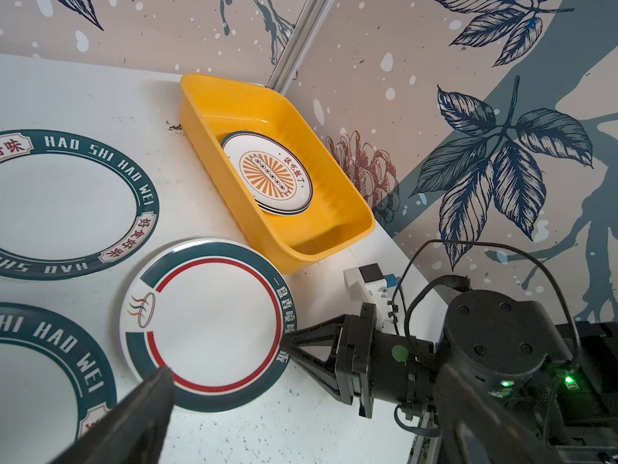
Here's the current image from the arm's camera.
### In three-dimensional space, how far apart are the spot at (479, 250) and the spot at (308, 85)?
56.4 cm.

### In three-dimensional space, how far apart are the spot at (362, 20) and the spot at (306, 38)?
15.2 cm.

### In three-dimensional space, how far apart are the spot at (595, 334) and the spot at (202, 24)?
69.5 cm.

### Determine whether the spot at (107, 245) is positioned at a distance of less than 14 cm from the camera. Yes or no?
No.

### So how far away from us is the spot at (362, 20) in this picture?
59.8 cm.

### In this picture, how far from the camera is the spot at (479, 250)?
60.9 cm.

